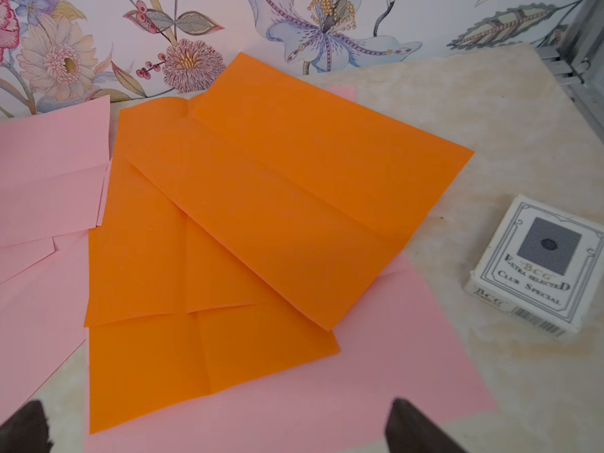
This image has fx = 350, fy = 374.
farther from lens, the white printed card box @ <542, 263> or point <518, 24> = point <518, 24>
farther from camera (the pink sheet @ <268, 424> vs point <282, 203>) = point <282, 203>
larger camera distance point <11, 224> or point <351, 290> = point <11, 224>
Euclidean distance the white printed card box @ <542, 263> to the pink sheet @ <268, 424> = 234 mm
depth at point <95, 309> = 297 mm
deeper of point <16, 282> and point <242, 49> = point <242, 49>
